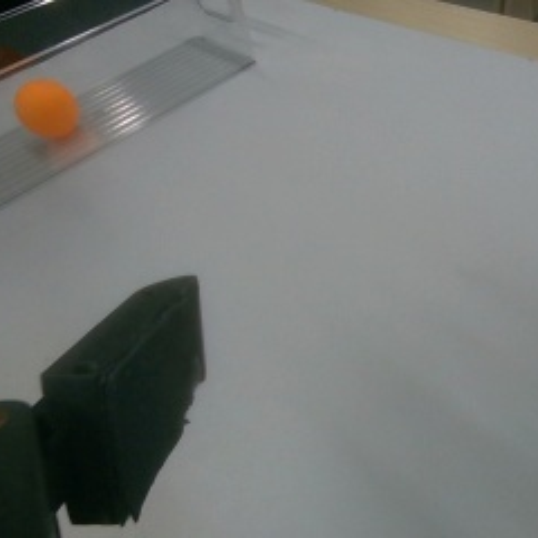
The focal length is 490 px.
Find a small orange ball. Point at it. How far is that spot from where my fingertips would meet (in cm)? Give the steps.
Where the fingertips would meet: at (380, 297), depth ≈ 11.2 cm
Small orange ball: at (48, 106), depth ≈ 34.1 cm
Forward = object depth - fingertip depth = 34.1 - 11.2 = 22.9 cm
Right of the fingertips ≈ -21.6 cm
Down from the fingertips ≈ -12.1 cm
Total distance = sqrt(forward^2 + right^2 + down^2) = sqrt(22.9^2 + (-21.6)^2 + (-12.1)^2) = 33.7 cm
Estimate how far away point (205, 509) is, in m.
0.182
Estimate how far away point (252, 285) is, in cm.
25.1
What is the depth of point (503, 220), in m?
0.258
